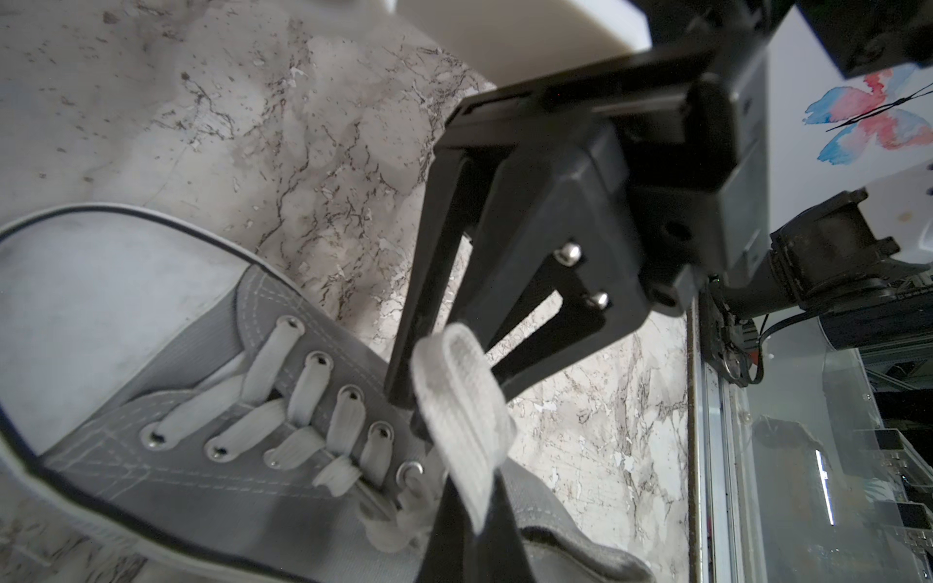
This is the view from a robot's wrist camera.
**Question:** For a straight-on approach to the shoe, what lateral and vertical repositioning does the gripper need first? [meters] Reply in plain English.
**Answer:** Shift 0.081 m to the left and 0.011 m up.

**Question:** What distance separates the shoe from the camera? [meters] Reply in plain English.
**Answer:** That's 0.098 m.

